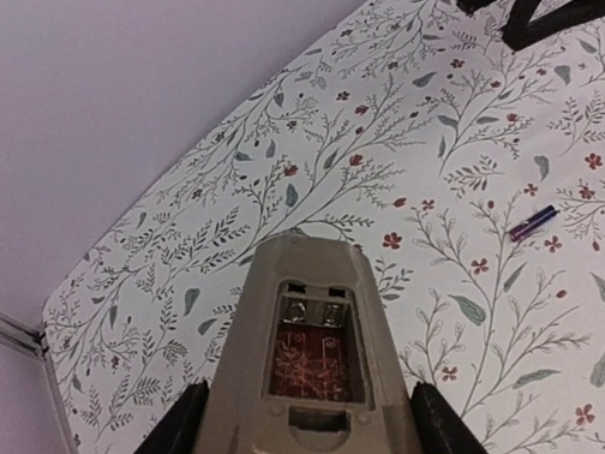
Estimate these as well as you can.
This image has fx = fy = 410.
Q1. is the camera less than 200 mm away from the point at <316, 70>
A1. No

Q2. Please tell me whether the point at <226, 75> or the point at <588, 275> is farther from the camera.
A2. The point at <226, 75> is the more distant one.

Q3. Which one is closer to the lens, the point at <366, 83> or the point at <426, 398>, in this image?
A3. The point at <426, 398> is closest.

